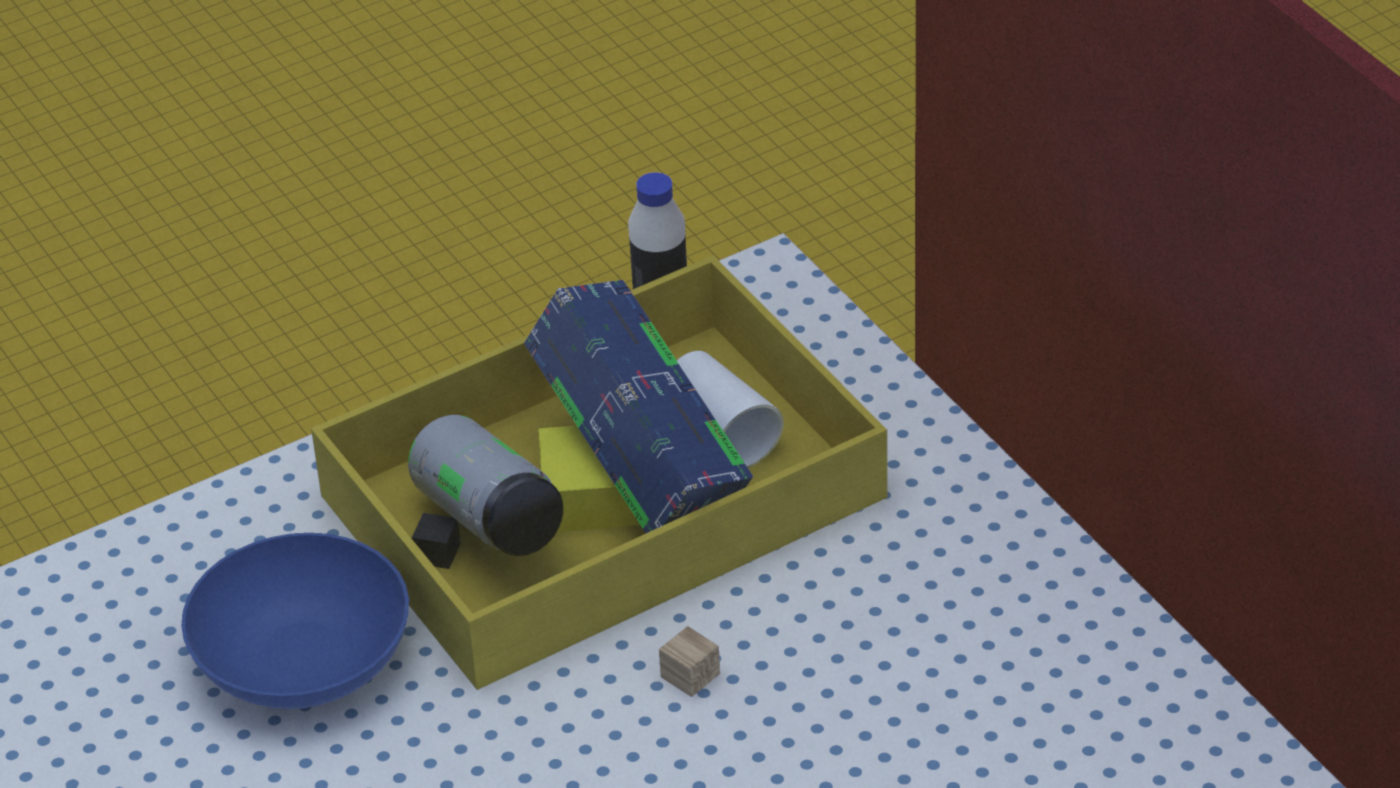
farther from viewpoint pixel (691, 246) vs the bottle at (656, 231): pixel (691, 246)
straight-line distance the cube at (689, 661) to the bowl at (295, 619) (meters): 0.3
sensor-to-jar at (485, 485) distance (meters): 2.8
